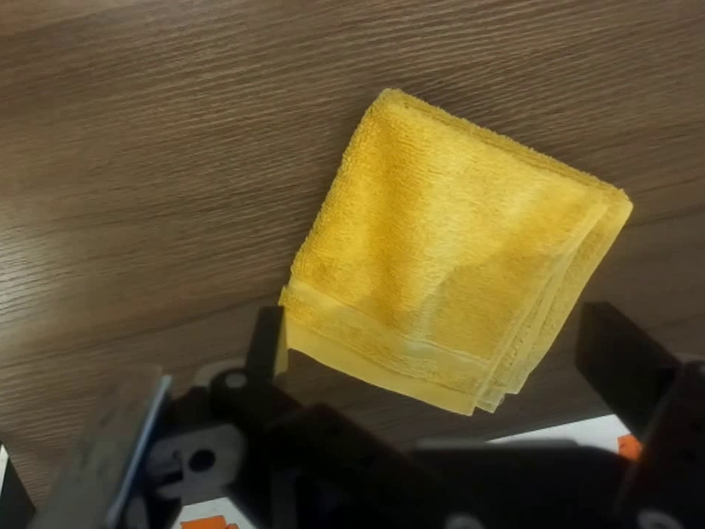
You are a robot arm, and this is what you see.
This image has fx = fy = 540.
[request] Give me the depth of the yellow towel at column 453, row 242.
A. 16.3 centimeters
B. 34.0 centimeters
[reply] B
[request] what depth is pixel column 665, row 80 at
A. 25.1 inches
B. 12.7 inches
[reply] B
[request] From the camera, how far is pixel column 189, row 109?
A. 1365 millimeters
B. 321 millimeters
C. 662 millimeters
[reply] B
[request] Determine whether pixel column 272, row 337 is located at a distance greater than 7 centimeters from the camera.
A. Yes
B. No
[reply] A
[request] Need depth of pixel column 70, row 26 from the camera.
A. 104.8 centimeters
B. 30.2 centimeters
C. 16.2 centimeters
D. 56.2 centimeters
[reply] B
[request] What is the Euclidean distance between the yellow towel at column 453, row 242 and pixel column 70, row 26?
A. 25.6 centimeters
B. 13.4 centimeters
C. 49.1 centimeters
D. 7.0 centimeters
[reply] A
